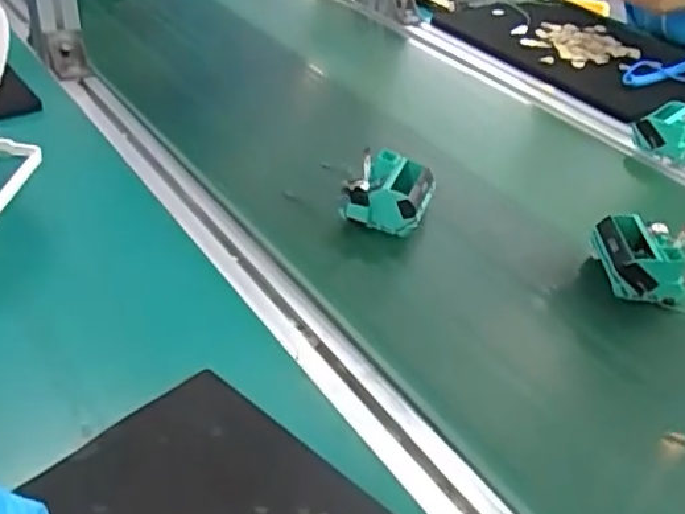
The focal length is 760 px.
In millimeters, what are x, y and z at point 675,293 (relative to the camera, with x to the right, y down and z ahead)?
(244, 27, 546)

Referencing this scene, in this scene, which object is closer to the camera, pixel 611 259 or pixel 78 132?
pixel 611 259

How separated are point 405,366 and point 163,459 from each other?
6.03 inches

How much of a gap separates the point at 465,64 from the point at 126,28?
490mm

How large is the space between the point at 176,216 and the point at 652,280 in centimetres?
36.3

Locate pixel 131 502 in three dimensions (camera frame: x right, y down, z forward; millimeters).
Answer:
(-104, 122, 389)

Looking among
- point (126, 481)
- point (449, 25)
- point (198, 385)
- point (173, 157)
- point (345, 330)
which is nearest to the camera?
point (126, 481)

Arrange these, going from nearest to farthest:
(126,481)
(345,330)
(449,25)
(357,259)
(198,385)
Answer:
(126,481) < (198,385) < (345,330) < (357,259) < (449,25)

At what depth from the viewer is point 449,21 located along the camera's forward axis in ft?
3.372

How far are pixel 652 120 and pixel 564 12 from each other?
0.368 metres

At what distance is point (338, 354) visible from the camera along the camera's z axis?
0.493 m

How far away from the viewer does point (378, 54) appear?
3.498 ft

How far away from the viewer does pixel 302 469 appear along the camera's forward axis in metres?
0.399

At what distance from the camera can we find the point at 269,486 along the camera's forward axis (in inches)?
15.53

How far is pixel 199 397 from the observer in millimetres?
442

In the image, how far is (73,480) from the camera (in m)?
0.394

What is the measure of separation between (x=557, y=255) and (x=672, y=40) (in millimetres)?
478

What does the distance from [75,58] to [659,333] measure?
2.071ft

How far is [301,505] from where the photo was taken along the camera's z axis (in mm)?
384

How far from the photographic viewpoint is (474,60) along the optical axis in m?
0.939

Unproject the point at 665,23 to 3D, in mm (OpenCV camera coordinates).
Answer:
(422, -305, 963)

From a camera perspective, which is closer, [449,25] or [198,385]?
[198,385]
